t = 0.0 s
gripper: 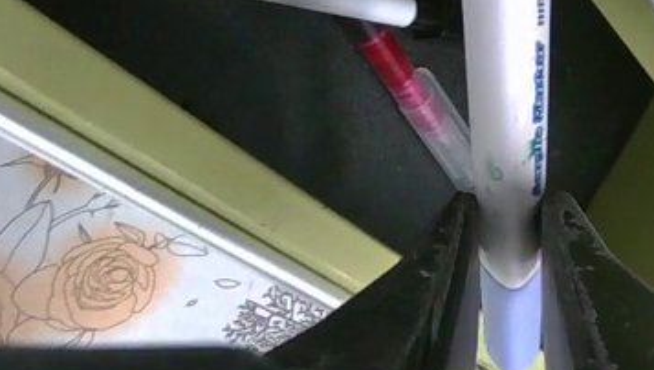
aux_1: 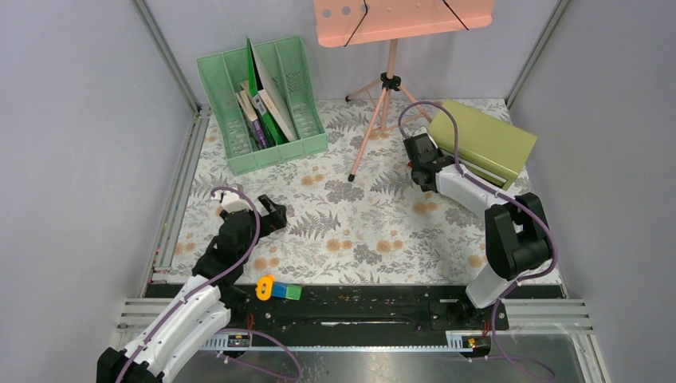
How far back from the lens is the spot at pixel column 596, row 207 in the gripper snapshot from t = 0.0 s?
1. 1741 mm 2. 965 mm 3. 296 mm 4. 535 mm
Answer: 3. 296 mm
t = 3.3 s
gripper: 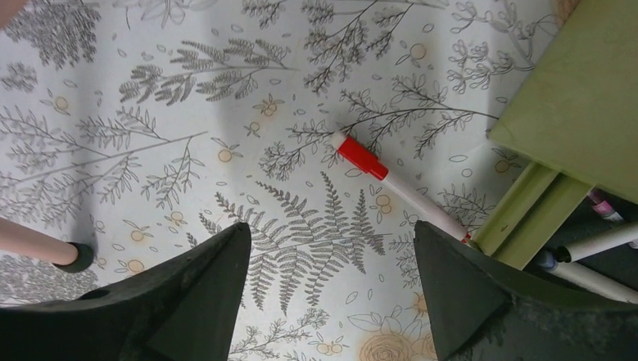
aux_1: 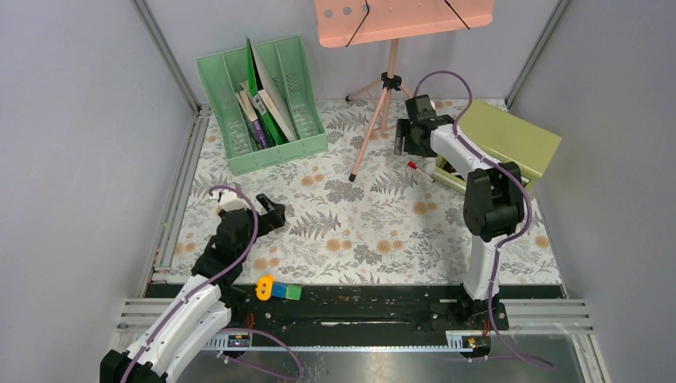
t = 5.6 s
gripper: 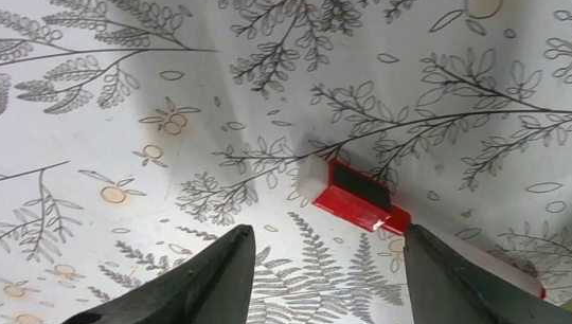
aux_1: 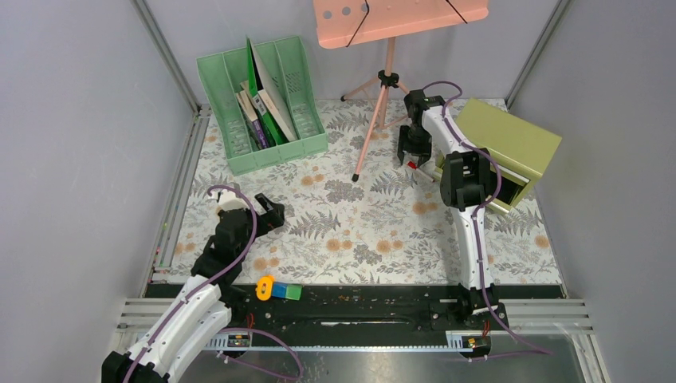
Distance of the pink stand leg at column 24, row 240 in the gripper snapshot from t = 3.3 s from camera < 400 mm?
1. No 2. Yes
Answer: 2. Yes
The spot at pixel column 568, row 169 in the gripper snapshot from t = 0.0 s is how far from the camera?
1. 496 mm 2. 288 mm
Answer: 2. 288 mm
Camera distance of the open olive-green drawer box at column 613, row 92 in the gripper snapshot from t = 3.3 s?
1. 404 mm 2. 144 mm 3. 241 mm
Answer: 2. 144 mm
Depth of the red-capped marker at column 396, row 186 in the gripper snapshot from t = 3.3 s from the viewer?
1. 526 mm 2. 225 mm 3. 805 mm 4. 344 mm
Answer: 2. 225 mm
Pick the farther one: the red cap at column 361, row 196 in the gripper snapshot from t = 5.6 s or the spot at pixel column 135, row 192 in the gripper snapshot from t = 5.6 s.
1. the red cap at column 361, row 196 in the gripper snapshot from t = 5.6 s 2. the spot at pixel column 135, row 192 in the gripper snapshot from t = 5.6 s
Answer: 2. the spot at pixel column 135, row 192 in the gripper snapshot from t = 5.6 s
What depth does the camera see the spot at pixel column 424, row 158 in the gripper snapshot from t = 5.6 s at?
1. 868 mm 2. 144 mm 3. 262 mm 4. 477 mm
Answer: 2. 144 mm
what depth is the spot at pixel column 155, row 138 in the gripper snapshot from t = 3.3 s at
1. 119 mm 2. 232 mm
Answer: 2. 232 mm
